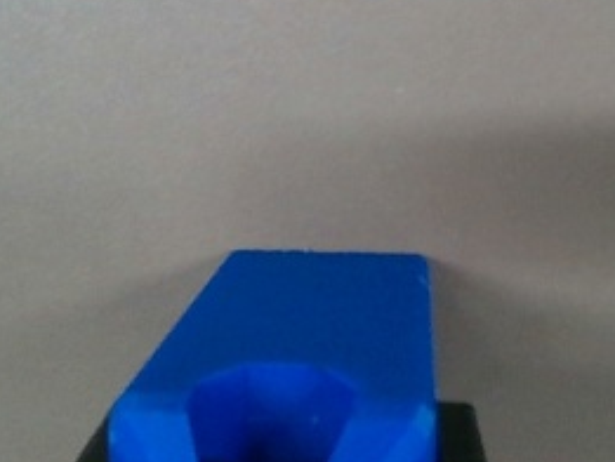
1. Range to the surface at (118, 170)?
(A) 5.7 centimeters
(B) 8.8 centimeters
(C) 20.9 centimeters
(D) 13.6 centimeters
C
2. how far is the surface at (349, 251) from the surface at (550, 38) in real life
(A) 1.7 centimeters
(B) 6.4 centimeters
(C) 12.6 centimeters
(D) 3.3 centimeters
B
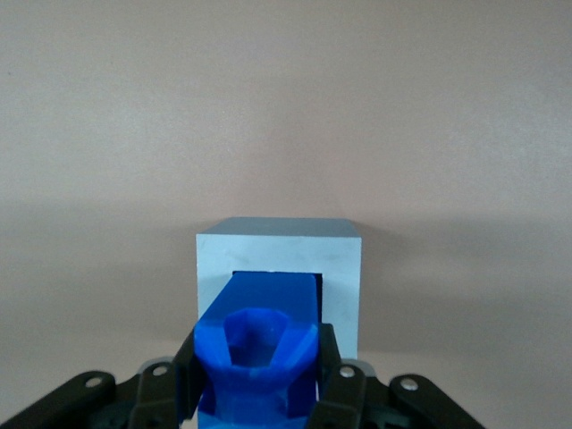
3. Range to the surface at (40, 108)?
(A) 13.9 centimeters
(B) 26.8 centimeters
B
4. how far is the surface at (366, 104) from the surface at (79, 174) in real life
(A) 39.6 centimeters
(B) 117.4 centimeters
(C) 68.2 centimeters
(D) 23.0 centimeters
D
